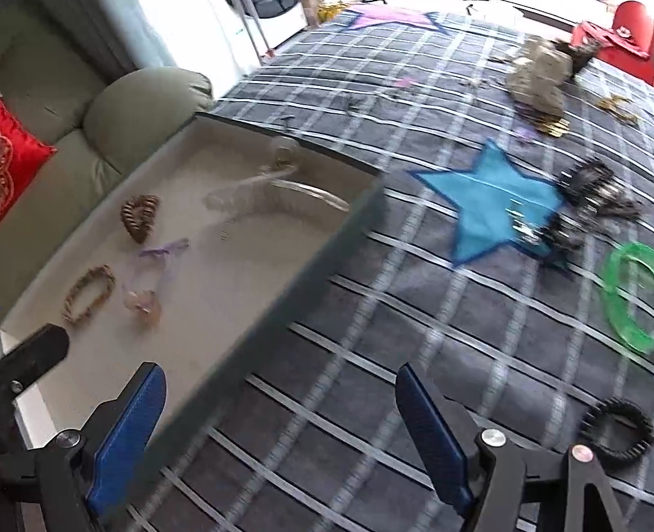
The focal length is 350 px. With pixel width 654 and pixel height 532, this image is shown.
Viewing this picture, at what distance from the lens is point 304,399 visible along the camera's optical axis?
179 millimetres

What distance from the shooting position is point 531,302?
18.5 centimetres

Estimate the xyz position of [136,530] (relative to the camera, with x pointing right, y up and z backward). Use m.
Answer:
(-0.109, -0.163, -0.142)

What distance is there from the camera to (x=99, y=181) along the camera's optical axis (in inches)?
19.41

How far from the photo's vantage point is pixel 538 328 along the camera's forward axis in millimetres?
176

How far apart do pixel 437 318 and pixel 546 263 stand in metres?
0.087

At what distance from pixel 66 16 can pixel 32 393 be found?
106.7 centimetres

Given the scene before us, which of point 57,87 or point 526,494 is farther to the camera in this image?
point 57,87

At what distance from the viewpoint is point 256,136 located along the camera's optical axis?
0.870 feet

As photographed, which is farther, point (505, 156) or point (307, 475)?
point (505, 156)

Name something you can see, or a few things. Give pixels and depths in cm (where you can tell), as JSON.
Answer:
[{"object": "pendant", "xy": [144, 305], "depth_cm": 21.2}, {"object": "tan bead bracelet", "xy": [90, 295]}, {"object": "red chair", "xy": [633, 32]}, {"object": "crumpled pouch", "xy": [540, 74], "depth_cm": 24.9}, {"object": "dark bead bracelet", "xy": [140, 216]}, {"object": "black bracelet", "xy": [617, 431]}]

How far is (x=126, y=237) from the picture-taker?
26.4 cm

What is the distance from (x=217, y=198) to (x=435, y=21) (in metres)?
0.452

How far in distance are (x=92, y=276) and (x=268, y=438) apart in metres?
0.205

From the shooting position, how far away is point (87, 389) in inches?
7.71

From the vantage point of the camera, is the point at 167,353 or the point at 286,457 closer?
the point at 286,457

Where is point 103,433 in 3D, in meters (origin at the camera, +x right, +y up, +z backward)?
(-0.055, -0.042, -0.066)

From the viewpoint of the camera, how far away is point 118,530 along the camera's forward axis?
0.462 feet
